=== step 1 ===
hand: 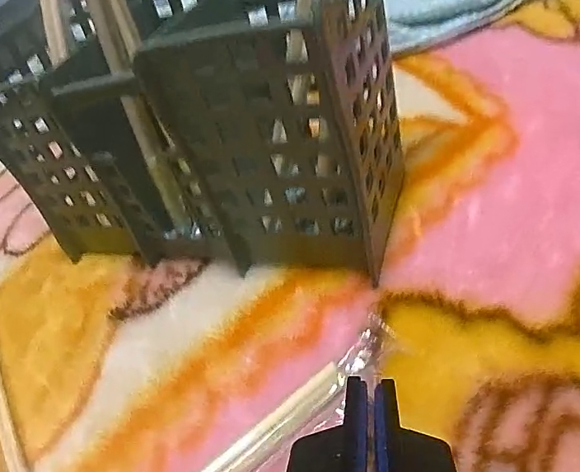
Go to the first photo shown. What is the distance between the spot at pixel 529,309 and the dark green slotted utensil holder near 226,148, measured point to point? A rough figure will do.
12cm
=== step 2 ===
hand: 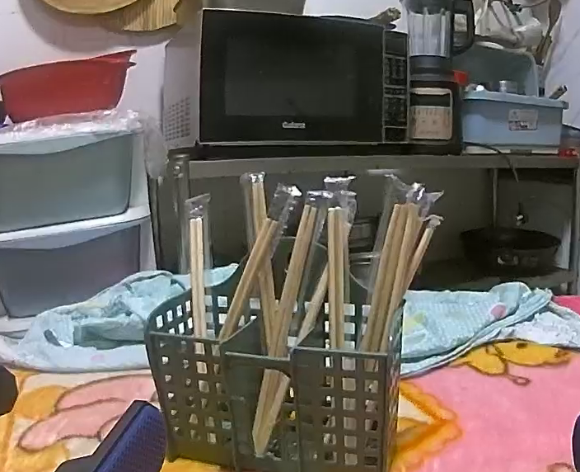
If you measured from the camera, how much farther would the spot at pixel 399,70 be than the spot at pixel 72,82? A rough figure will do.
23cm
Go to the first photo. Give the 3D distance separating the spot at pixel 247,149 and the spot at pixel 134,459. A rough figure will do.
12cm
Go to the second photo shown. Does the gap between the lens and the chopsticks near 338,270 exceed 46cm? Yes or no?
No
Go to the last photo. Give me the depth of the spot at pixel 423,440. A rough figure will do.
37cm
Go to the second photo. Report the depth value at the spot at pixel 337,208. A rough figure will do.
36cm
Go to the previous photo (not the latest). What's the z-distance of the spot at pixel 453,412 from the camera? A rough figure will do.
15cm
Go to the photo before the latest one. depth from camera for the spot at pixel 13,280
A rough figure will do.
27cm
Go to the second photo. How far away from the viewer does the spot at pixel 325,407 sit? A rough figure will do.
32cm
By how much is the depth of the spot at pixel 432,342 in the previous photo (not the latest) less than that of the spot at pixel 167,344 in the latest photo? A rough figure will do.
18cm
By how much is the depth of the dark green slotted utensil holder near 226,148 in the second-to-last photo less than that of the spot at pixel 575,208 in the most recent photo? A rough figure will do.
120cm
